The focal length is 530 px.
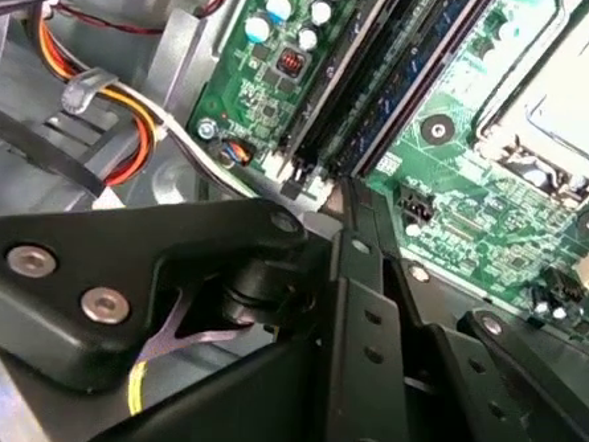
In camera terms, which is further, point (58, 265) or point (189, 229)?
point (189, 229)

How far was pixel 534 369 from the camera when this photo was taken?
0.110 meters

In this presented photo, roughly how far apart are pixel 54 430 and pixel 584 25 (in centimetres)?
18.0

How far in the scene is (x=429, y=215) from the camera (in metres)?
0.199

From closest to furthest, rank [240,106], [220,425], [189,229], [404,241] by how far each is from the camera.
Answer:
[220,425]
[189,229]
[240,106]
[404,241]

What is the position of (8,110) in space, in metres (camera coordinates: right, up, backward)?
(-0.091, 0.035, -0.171)

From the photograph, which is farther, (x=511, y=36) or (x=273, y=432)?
(x=511, y=36)

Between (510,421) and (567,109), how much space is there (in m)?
0.132

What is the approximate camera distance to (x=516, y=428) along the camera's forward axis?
81 mm

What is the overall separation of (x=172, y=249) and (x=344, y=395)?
4.0 centimetres

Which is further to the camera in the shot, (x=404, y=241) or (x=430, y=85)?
(x=404, y=241)

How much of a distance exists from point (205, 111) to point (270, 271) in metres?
0.105

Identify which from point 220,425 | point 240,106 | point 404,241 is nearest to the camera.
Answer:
point 220,425

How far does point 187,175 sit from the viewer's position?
0.224 m

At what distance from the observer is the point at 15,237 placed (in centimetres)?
7.9

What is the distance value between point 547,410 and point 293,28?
13.3 centimetres

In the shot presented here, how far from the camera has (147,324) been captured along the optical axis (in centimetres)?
7.6

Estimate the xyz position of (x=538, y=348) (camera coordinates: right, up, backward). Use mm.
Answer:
(111, -58, -231)

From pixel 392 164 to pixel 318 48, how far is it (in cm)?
5.3

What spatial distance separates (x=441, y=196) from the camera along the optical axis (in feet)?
0.673

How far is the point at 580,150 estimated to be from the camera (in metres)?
0.183

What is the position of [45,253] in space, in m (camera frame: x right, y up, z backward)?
(-0.037, -0.005, -0.079)

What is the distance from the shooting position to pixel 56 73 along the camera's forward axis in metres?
0.164
